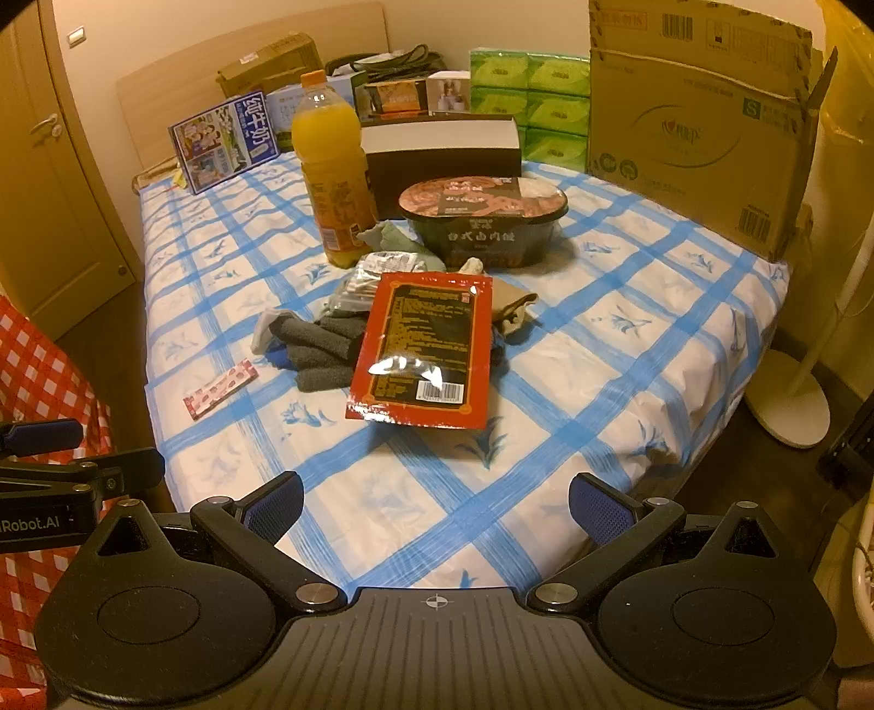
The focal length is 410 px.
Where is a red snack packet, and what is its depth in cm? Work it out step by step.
Pixel: (423, 350)
Opposite edges: (363, 338), (491, 348)
Span in pixels = √((491 - 363)² + (348 - 338)²) = 128 px
Physical span ≈ 11.0 cm
Depth = focal length · physical span / span in pixels = 410 · 11.0 / 128 = 35.2 cm
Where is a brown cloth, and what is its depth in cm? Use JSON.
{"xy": [511, 306], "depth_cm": 40.4}
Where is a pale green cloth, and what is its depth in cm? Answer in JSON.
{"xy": [390, 238], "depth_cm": 48.8}
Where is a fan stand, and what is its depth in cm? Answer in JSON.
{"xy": [786, 404], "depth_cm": 78.8}
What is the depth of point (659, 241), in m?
0.53
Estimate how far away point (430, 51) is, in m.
1.43
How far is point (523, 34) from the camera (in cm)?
106.9
